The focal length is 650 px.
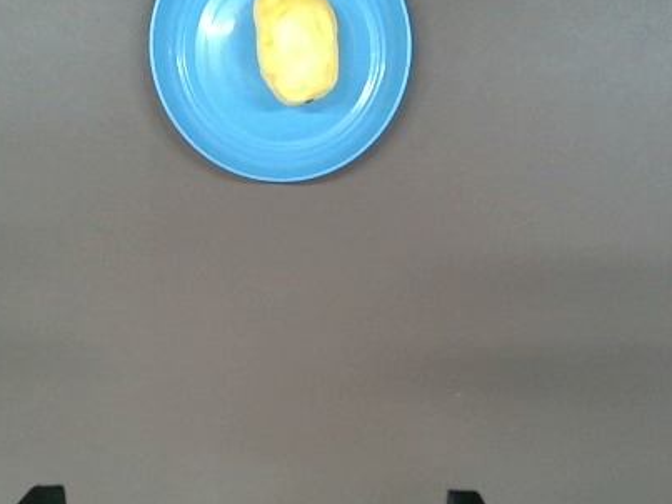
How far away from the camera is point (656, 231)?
1.832 ft

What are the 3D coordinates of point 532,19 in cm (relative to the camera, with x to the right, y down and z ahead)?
(15.4, -18.2, 51.7)

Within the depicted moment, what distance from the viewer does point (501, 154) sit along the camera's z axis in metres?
0.539

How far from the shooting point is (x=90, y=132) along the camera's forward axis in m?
0.520

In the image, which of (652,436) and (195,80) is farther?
(652,436)

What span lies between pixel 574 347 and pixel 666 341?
0.081 metres

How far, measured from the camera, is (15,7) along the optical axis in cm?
49.7

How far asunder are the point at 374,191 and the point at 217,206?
13.1 centimetres

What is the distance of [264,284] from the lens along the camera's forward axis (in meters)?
0.553

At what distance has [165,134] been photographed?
52.3cm

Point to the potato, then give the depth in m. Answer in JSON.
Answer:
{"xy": [295, 42], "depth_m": 0.465}

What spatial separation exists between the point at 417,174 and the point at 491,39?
0.392ft

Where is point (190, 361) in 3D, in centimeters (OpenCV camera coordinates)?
(-12.9, 9.7, 56.5)

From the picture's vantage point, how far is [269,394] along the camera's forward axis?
575 mm

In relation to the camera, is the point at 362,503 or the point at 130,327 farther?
the point at 362,503

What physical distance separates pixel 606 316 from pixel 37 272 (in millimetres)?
495

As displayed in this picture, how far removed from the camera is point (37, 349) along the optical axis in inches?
21.92

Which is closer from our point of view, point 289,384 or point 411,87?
point 411,87
